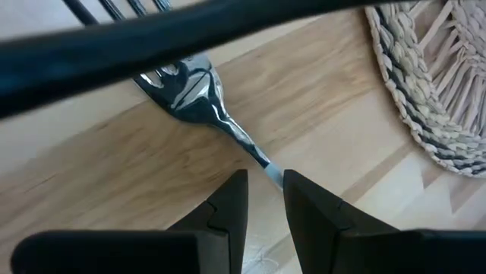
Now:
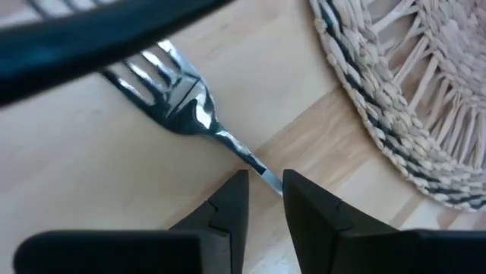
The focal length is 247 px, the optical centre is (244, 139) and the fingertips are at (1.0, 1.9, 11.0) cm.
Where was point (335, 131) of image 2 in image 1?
[344, 50]
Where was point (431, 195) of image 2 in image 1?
[423, 144]
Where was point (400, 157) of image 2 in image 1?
[403, 95]
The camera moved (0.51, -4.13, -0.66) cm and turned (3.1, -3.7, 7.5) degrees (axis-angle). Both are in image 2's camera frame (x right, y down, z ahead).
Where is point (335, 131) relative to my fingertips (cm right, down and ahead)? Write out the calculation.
Match in image 1: (344, 50)
Lens distortion: small
Without the rotation = (344, 50) rotated by (-3.1, 3.7, -7.5) degrees = (349, 49)
Disparity in y = 49 - 131 = -82 px
Pixels from centre = 49 - 139 = -90 px
Depth = (focal length * move down - pixels from centre * move ahead) / disparity = (247 * (-4.13) - (-90) * (-0.66)) / (-82) = (-1020.11 - 59.4) / (-82) = -1079.51 / (-82) = 13.2 cm
Right of the camera = (x - centre x) * depth / focal length = (335 - 244) * 13.2 / 247 = 4.9 cm
Down from the camera = (y - centre y) * depth / focal length = (131 - 139) * 13.2 / 247 = -0.4 cm
From the fingertips = (right, down, depth) - fingertips = (4.9, -0.4, 13.2) - (1.0, 1.9, 11.0) = (3.9, -2.3, 2.2) cm
Between the fingers? no
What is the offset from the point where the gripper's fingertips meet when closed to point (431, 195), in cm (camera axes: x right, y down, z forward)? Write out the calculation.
Match in image 1: (423, 144)
Lens distortion: small
Without the rotation = (423, 144) rotated by (-3.1, 3.7, -7.5) degrees = (448, 132)
Disparity in y = 132 - 195 = -63 px
Pixels from centre = 132 - 139 = -7 px
Depth = (focal length * move down - pixels from centre * move ahead) / disparity = (247 * (-4.13) - (-7) * (-0.66)) / (-63) = (-1020.11 - 4.62) / (-63) = -1024.73 / (-63) = 16.3 cm
Right of the camera ≈ 12.6 cm
Down from the camera ≈ 3.7 cm
From the fingertips = (right, down, depth) - fingertips = (12.6, 3.7, 16.3) - (1.0, 1.9, 11.0) = (11.6, 1.8, 5.3) cm
Between the fingers? no
